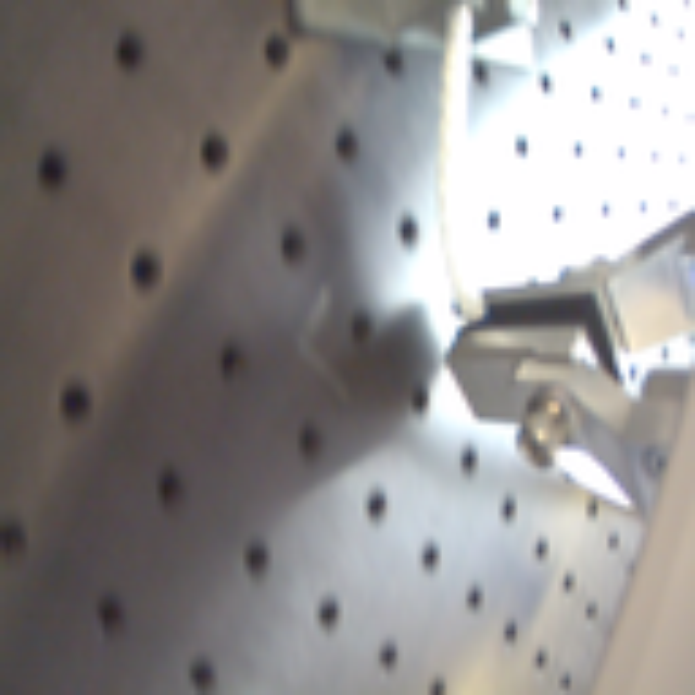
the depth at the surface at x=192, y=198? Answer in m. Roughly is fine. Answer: Its depth is about 0.12 metres.
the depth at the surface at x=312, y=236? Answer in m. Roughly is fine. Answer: Its depth is about 0.14 metres.
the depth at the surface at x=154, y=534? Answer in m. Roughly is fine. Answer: Its depth is about 0.12 metres.
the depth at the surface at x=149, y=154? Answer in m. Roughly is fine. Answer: Its depth is about 0.11 metres.
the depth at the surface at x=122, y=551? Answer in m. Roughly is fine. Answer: Its depth is about 0.11 metres.
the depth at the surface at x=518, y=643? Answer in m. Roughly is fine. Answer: Its depth is about 0.19 metres.
